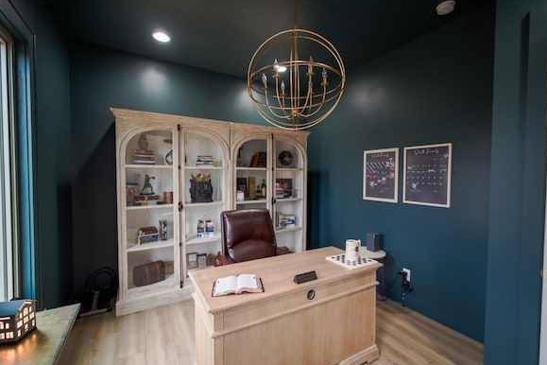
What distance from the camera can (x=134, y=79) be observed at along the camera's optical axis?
2.91m

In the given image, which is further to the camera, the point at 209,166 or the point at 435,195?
the point at 209,166

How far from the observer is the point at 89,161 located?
8.91 feet

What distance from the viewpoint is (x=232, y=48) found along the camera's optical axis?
275cm

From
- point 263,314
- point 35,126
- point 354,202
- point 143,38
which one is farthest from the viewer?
point 354,202

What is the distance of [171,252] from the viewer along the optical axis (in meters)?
2.87

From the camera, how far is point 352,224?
319 centimetres

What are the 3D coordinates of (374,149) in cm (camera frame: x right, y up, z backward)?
(125, 40, -287)

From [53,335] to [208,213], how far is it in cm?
203

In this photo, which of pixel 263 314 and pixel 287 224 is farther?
pixel 287 224

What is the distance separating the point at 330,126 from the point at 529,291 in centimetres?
277

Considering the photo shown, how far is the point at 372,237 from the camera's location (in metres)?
2.69

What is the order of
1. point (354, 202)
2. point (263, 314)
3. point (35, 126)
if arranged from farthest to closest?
point (354, 202) > point (35, 126) > point (263, 314)

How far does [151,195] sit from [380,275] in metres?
2.89

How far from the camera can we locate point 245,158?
3.30m

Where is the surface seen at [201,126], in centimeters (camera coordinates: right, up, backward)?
(-85, 66, -281)

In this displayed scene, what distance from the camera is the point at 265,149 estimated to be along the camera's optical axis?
11.0 feet

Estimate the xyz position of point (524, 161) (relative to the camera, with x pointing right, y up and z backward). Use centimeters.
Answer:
(148, 12, -134)

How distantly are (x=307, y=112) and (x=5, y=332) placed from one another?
423cm

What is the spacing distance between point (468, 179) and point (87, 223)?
393 centimetres

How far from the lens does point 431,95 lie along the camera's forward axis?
91.7 inches

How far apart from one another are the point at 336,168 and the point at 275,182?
0.94 metres

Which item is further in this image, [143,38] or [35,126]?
[143,38]
